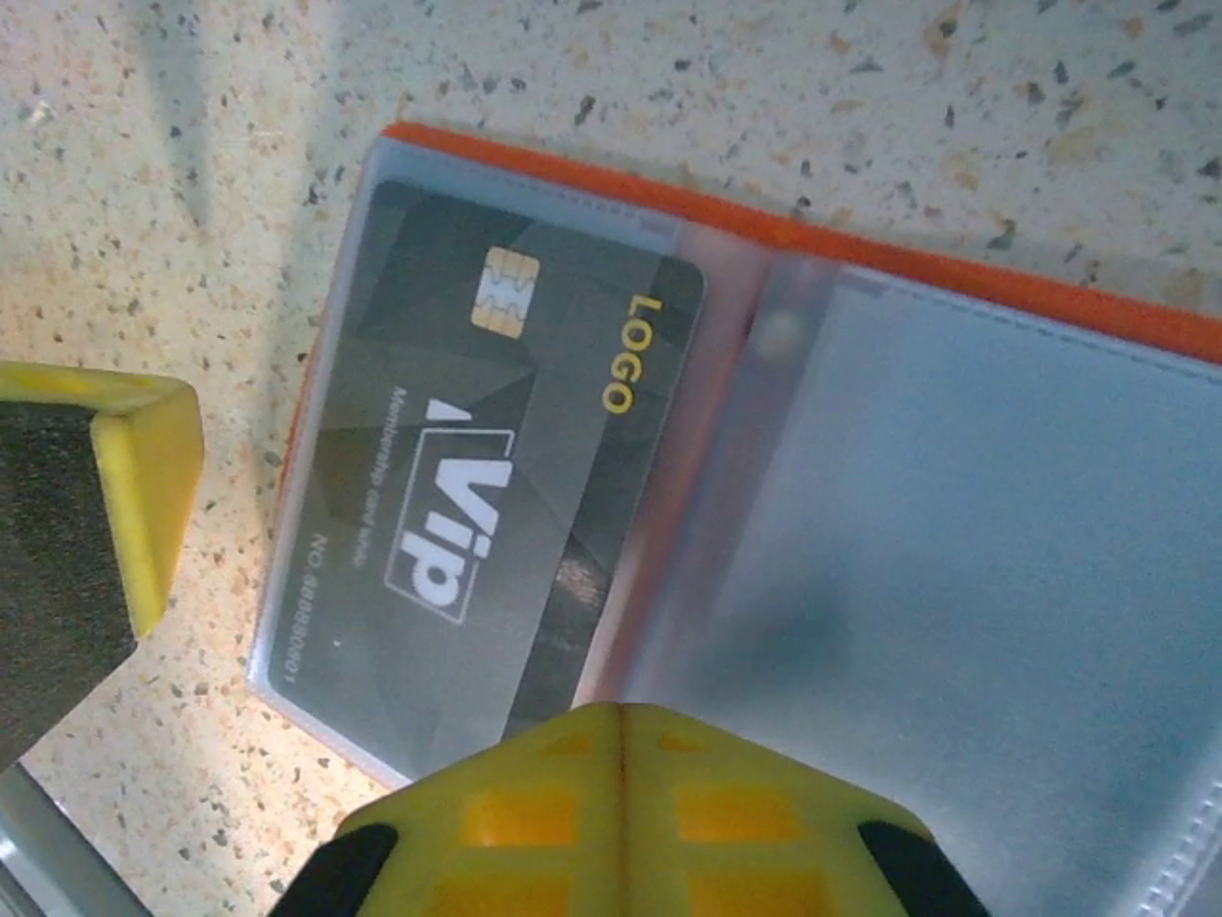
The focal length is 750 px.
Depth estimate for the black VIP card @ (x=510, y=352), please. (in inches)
4.4 in.
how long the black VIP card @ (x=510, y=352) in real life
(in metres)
0.093 m.
